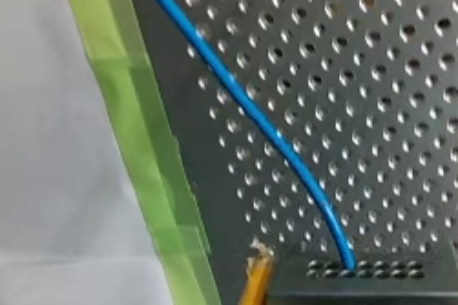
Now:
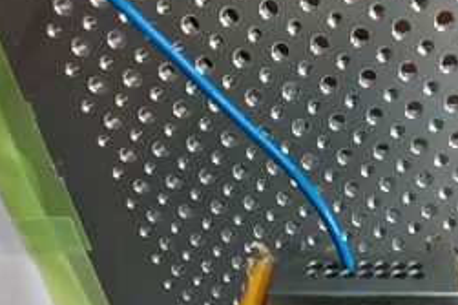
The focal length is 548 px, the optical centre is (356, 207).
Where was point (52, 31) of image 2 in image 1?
[201, 82]
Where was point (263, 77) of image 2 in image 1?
[368, 121]
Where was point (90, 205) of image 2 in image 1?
[214, 218]
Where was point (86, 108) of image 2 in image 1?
[221, 141]
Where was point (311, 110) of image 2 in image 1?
[404, 147]
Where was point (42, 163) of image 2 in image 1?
[180, 183]
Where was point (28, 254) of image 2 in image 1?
[156, 256]
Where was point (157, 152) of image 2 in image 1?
[275, 177]
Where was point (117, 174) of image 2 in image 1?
[239, 193]
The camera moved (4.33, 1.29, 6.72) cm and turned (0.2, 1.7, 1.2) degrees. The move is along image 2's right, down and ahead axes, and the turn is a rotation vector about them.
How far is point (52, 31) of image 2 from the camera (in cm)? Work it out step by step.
Match in image 1: (201, 82)
Lens distortion: small
Corrected for the turn = (201, 82) rotated by (-0.2, -1.7, -1.2) degrees = (181, 86)
Parallax in x = 181 − 52 = 129 px
Pixels from centre = 181 − 356 = -175 px
Depth = (focal length × move right − pixels from centre × move ahead) ÷ parallax = (548 × 4.33 − (-175) × 6.72) ÷ 129 = (2372.84 − (-1176)) ÷ 129 = 3548.84 ÷ 129 = 27.5 cm
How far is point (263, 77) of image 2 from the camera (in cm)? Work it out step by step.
Match in image 1: (368, 121)
Lens distortion: small
Corrected for the turn = (368, 121) rotated by (-0.2, -1.7, -1.2) degrees = (350, 123)
Parallax in x = 350 − 263 = 87 px
Pixels from centre = 350 − 356 = -6 px
Depth = (focal length × move right − pixels from centre × move ahead) ÷ parallax = (548 × 4.33 − (-6) × 6.72) ÷ 87 = (2372.84 − (-40.32)) ÷ 87 = 2413.16 ÷ 87 = 27.7 cm
